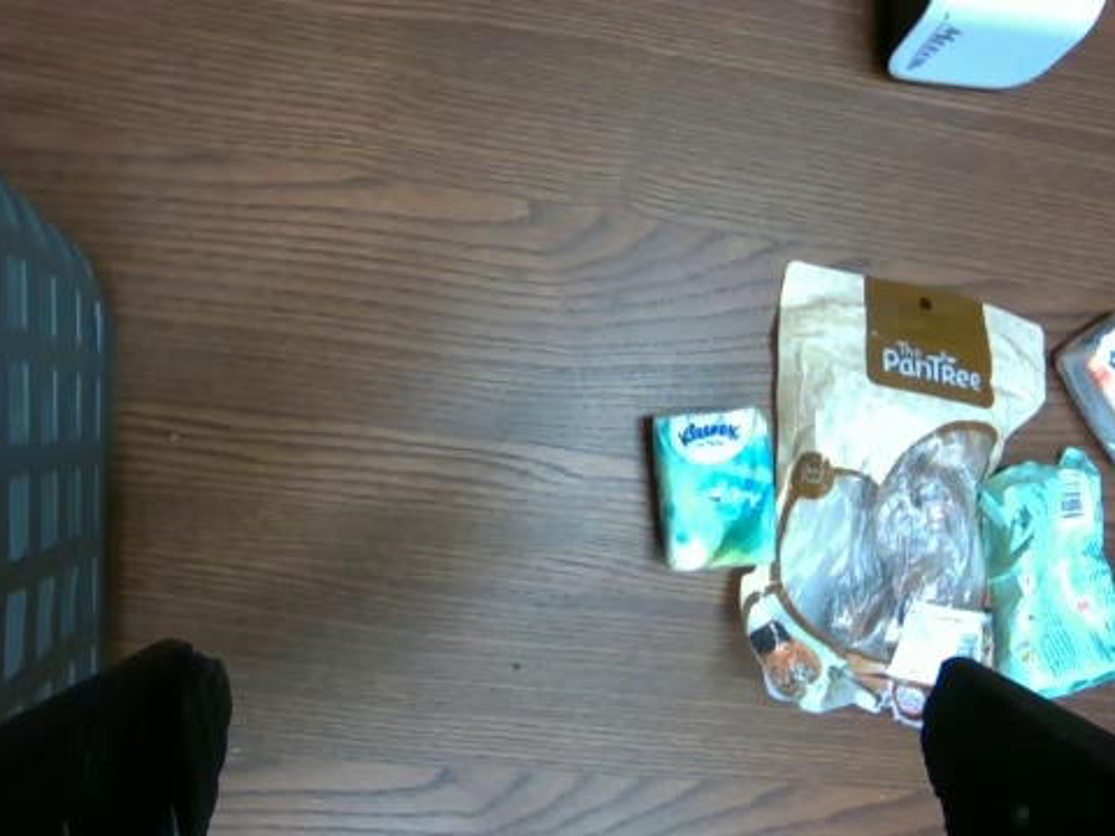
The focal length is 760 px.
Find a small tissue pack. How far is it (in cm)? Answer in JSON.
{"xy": [716, 484], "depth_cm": 35.9}
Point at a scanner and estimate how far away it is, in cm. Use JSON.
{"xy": [986, 35], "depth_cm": 37.3}
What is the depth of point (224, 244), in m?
0.360
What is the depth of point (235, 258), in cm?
36.1
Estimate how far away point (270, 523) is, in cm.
36.0
